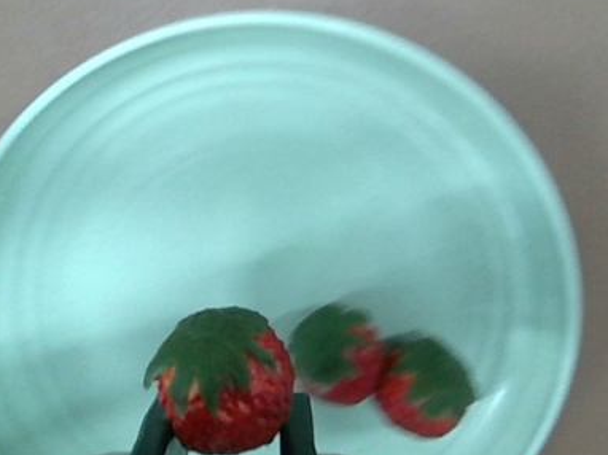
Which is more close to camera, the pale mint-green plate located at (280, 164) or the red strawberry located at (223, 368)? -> the red strawberry
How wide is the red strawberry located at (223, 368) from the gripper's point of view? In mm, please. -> 31 mm
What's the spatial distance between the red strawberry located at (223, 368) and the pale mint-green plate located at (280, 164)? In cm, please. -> 8 cm
